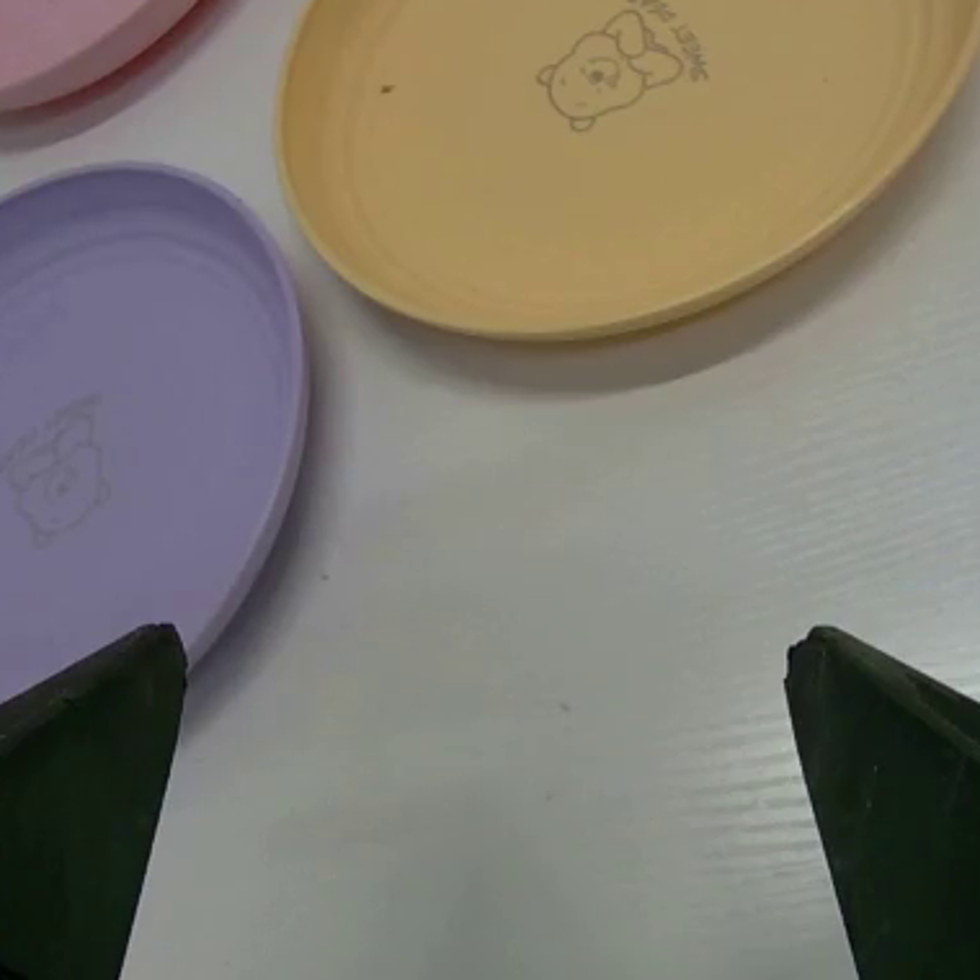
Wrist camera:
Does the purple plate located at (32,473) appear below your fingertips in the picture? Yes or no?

No.

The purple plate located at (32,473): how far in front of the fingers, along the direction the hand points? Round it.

The approach-axis offset between the TCP and the purple plate located at (32,473) is 14 centimeters.

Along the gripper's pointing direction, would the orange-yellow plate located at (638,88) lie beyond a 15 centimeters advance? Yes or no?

yes

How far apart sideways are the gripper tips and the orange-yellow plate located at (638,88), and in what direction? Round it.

With respect to the gripper tips, the lateral displacement of the orange-yellow plate located at (638,88) is 4 centimeters to the right.

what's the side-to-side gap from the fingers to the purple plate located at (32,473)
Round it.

To line the gripper up with the purple plate located at (32,473), it needs to move 14 centimeters to the left.

